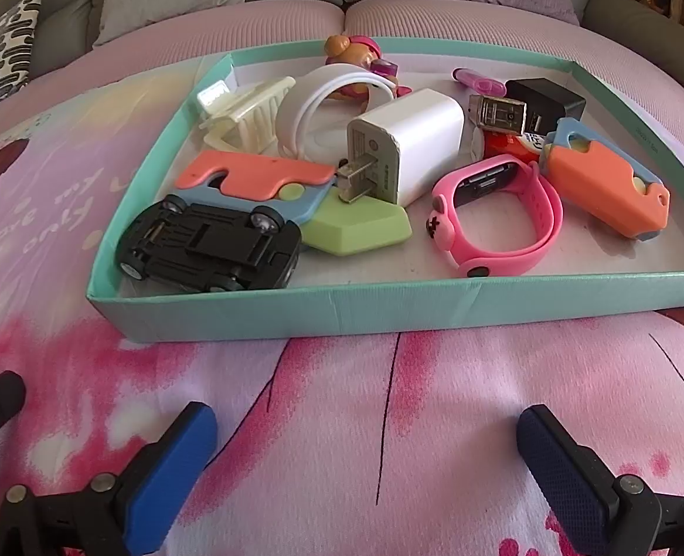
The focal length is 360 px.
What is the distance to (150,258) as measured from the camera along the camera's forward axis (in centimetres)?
11.9

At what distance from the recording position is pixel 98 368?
115mm

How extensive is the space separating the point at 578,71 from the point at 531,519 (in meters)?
0.32

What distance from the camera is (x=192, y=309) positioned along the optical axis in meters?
0.10

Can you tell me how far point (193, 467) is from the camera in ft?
0.28

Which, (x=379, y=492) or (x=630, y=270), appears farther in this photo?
(x=630, y=270)

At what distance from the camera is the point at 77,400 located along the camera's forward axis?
10.7 centimetres

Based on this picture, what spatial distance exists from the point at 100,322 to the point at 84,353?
1.5cm

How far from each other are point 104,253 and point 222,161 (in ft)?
0.22

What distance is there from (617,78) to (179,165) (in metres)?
0.63

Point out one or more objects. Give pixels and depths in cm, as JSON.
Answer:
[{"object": "pink watch", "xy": [498, 222], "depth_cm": 14.4}, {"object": "black toy car", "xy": [208, 247], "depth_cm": 11.3}, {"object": "orange case", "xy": [609, 184], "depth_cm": 12.1}, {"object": "white charger", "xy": [404, 143], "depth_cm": 11.8}, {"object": "teal tray", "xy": [416, 305], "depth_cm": 10.4}]

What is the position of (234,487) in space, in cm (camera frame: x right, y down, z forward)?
(-3.3, 6.1, 9.1)

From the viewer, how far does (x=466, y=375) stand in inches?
4.28

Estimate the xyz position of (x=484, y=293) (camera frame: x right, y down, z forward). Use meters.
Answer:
(0.041, 0.004, 0.099)

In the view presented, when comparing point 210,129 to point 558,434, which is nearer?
point 558,434

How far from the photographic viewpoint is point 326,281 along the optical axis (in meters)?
0.13

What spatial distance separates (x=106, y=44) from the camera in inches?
22.85

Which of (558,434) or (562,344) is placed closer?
(558,434)
